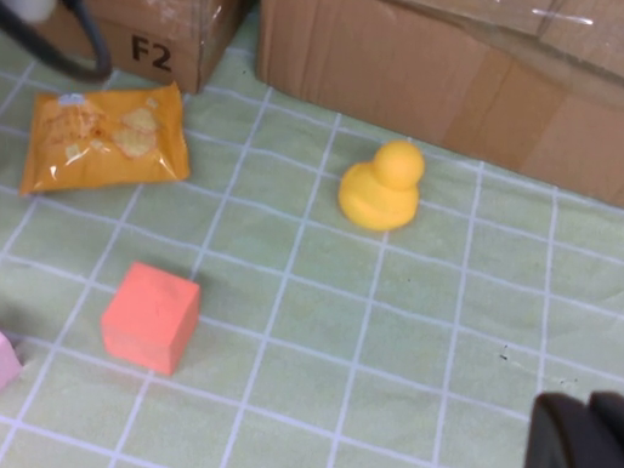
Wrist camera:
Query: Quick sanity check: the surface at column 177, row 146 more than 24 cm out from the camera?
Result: Yes
